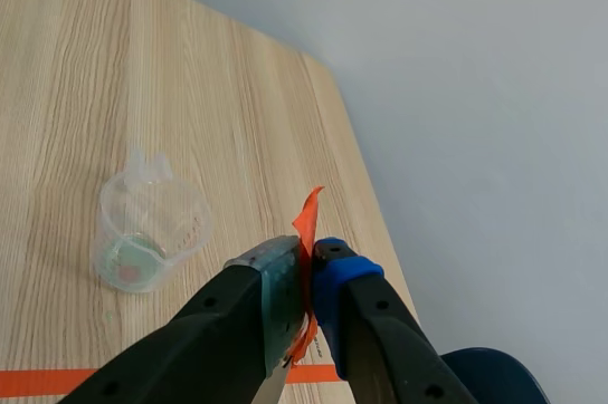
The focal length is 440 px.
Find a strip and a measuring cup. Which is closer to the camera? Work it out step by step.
Strip: at (5, 384), depth ~ 30.7 cm
Measuring cup: at (149, 231), depth ~ 44.8 cm
Depths: 30.7 < 44.8
Closer: strip
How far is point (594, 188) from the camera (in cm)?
91.0
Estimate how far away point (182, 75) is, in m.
0.62
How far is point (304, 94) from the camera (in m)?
0.80
